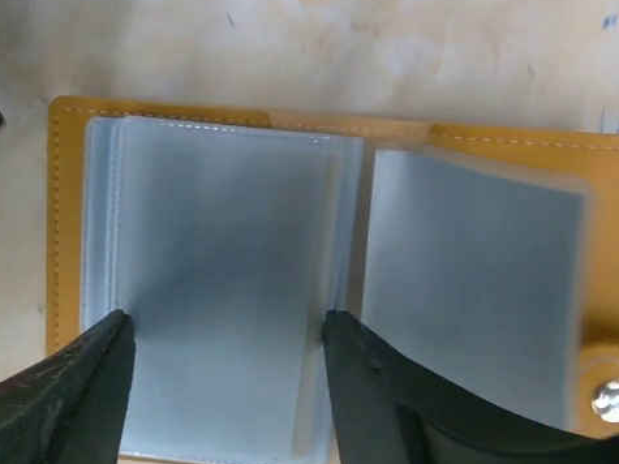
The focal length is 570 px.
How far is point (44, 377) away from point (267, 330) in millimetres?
67

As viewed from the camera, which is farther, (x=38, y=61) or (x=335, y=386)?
(x=38, y=61)

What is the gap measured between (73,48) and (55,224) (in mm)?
49

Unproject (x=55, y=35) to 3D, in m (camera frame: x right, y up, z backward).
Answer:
(-0.069, 0.053, -0.147)

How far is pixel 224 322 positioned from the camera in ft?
0.484

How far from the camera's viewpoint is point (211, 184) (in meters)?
0.143

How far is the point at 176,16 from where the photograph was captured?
0.491 ft

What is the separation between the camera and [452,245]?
13.8 centimetres

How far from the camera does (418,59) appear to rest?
0.156 metres

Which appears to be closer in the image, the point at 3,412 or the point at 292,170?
the point at 3,412

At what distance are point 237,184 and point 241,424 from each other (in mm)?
66

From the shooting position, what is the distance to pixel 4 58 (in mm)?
147

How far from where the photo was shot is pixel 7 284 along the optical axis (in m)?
0.154

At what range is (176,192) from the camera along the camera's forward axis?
0.142 metres

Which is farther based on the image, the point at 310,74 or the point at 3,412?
the point at 310,74

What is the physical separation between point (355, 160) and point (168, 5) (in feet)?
0.214

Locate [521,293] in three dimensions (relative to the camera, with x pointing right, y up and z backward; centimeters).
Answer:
(4.6, -1.4, -12.8)

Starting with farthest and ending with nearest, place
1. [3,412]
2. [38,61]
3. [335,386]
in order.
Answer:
[38,61]
[335,386]
[3,412]

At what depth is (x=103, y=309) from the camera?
14.7cm

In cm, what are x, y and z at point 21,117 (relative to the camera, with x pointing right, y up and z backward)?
(-8.0, 3.2, -14.9)

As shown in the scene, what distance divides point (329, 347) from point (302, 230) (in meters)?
0.031

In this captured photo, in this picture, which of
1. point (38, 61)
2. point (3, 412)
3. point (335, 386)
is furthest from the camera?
point (38, 61)
